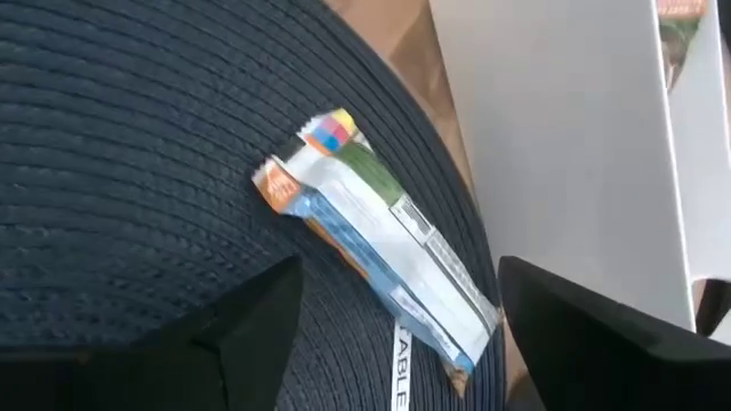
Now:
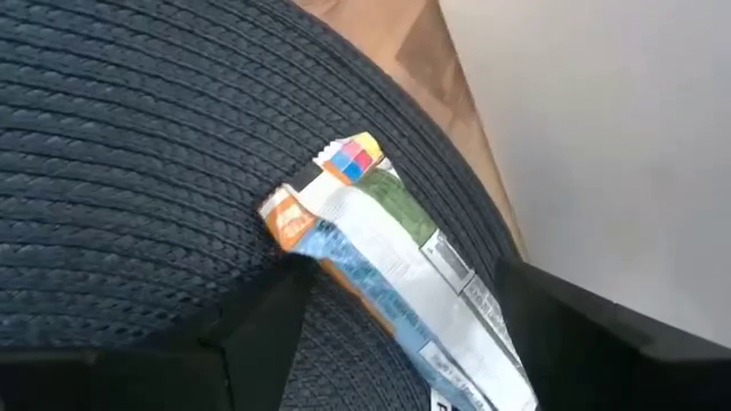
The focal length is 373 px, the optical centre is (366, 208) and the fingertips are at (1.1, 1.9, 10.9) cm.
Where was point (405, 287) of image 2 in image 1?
[377, 241]
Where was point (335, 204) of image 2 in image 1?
[317, 172]
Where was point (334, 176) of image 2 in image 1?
[315, 148]
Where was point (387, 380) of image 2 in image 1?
[357, 315]
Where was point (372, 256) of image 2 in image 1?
[349, 215]
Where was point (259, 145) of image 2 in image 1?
[254, 117]
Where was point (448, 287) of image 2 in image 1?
[413, 240]
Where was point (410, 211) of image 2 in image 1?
[381, 177]
